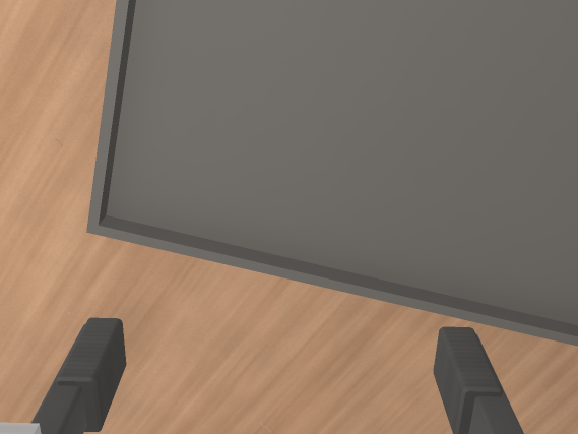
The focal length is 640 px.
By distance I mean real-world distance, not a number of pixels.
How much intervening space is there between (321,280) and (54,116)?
12.4cm

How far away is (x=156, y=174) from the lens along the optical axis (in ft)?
0.84

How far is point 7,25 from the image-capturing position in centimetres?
24.0

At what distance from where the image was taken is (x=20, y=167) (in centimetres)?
26.1

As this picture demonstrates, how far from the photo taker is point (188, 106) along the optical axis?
0.806ft

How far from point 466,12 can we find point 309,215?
9.6 centimetres

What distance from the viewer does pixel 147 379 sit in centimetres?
29.9

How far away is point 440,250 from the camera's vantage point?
265 mm

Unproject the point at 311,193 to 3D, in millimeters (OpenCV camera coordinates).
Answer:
(9, -9, 258)

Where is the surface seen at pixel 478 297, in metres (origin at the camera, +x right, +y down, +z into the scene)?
(0.080, 0.034, 0.273)

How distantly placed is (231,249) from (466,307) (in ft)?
0.33

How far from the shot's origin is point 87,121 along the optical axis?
0.828ft

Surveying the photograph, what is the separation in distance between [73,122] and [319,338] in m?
0.14

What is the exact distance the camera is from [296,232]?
0.867 ft
